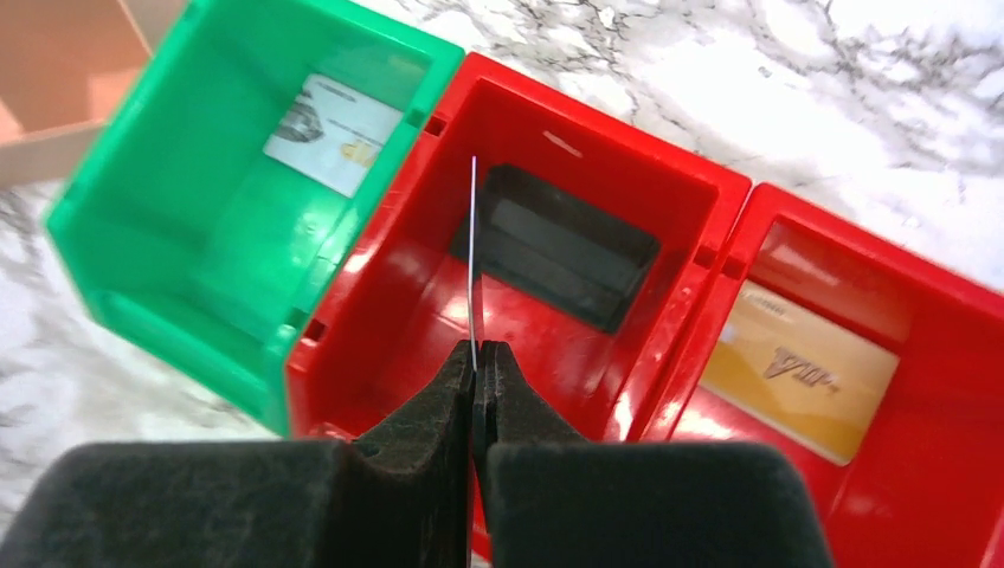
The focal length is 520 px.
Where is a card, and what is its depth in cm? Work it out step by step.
Location: (799, 372)
Edge pixels: (771, 426), (825, 318)
Size in pixels = √((825 − 771)² + (426 − 318)²) = 121 px
True size ≈ 5.6 cm
Distance from the camera = focal length × true size / size in pixels = 520 × 5.6 / 121 = 24.1 cm
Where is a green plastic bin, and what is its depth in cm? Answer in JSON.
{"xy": [204, 231], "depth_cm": 27.1}
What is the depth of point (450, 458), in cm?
6.8
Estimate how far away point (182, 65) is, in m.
0.217
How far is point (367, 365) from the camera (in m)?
0.235
